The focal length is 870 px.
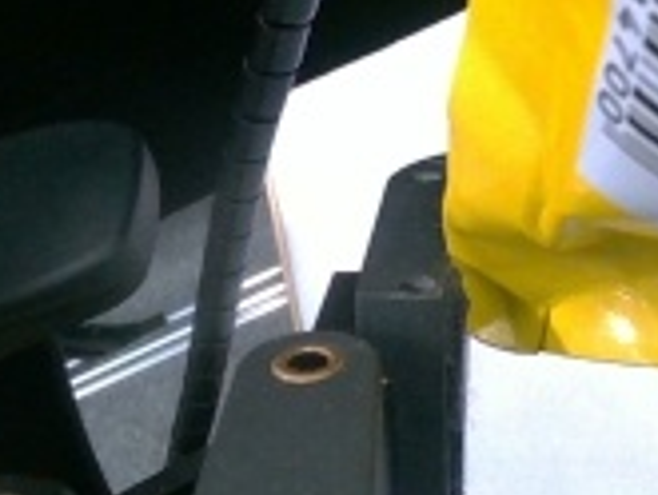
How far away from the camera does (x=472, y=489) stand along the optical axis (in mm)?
232

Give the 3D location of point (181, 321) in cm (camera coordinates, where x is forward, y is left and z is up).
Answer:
(134.6, 20.7, -10.5)

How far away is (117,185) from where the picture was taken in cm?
28.2

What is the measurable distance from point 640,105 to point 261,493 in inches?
1.45

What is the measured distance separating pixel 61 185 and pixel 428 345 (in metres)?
0.23

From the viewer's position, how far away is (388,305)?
0.08 metres

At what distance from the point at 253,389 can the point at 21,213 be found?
22.7cm

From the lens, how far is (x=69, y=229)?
0.886ft

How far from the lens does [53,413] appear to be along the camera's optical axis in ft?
1.09

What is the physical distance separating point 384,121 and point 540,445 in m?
0.16

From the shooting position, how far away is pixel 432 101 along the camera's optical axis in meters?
0.34

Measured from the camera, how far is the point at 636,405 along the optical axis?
0.22m

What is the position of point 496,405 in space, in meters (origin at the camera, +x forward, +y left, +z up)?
(0.245, -0.048, -0.045)

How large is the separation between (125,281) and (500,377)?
112mm

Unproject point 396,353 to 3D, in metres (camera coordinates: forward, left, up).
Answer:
(0.081, -0.006, -0.010)

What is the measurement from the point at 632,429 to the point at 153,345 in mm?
1168

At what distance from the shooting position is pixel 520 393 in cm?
24.4

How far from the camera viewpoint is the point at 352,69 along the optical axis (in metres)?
0.38
